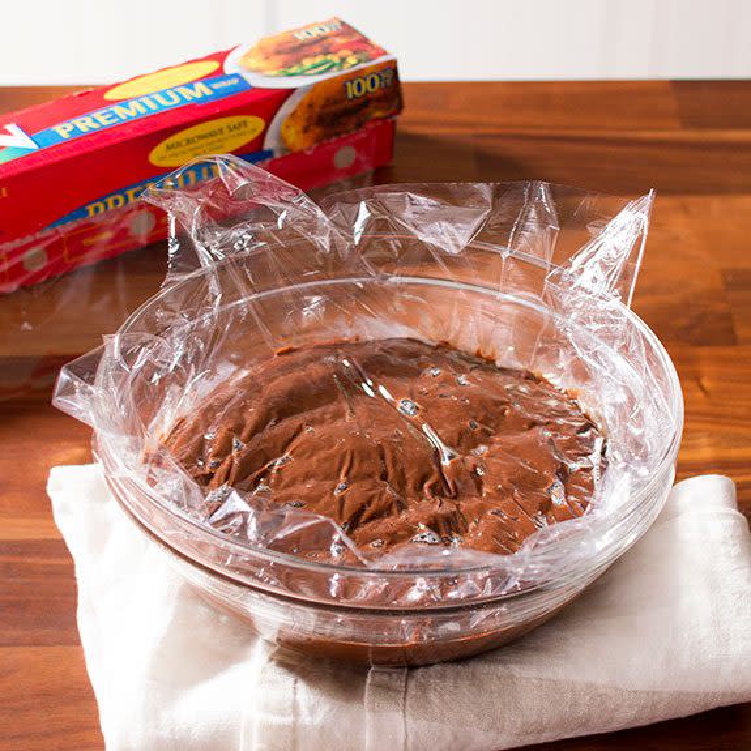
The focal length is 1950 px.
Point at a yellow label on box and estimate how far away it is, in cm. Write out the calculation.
Position in the image: (207, 140)
Endpoints: (149, 158), (264, 123)
Apparent size = √((264 − 149)² + (158 − 123)²) = 120 px
Physical size ≈ 6.3 cm
Distance from the camera = focal length × physical size ÷ apparent size = 1950 × 6.3 ÷ 120 = 102.4 cm
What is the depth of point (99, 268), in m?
1.023
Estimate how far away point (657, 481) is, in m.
0.757
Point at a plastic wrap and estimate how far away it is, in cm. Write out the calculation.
Position in the image: (384, 287)
Endpoints: (60, 376), (666, 355)
Apparent size = √((666 − 60)² + (376 − 355)²) = 606 px
Physical size ≈ 27.6 cm
Distance from the camera = focal length × physical size ÷ apparent size = 1950 × 27.6 ÷ 606 = 88.8 cm
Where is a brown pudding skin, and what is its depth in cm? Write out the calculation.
Position in the image: (396, 444)
Endpoints: (173, 429), (600, 464)
Apparent size = √((600 − 173)² + (464 − 429)²) = 428 px
Physical size ≈ 18.0 cm
Distance from the camera = focal length × physical size ÷ apparent size = 1950 × 18.0 ÷ 428 = 82.0 cm
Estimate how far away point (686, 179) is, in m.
1.117
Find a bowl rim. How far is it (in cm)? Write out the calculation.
Position in the image: (393, 574)
Endpoints: (101, 448), (681, 412)
Apparent size = √((681 − 101)² + (448 − 412)²) = 581 px
Physical size ≈ 22.6 cm
Distance from the camera = focal length × physical size ÷ apparent size = 1950 × 22.6 ÷ 581 = 75.9 cm
